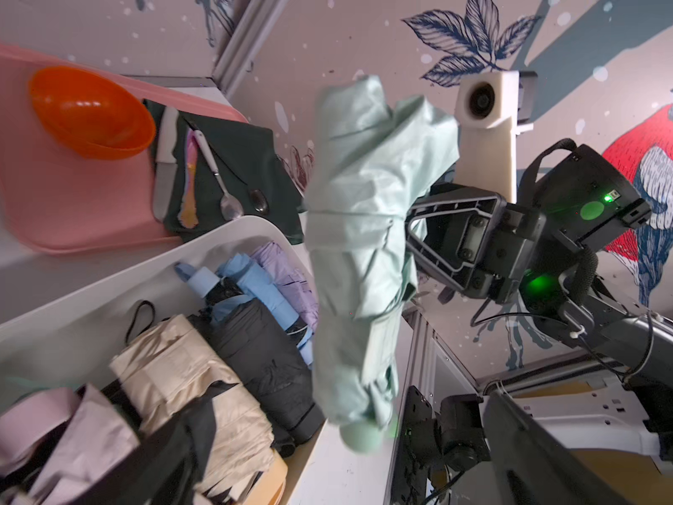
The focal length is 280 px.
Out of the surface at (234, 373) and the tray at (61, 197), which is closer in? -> the surface at (234, 373)
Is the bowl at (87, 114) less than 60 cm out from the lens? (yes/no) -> yes
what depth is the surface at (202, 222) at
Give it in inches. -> around 16.9 in
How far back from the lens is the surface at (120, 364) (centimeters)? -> around 23.3 cm
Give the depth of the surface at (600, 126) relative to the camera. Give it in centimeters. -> around 47.0 cm
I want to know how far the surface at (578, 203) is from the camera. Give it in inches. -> around 8.4 in
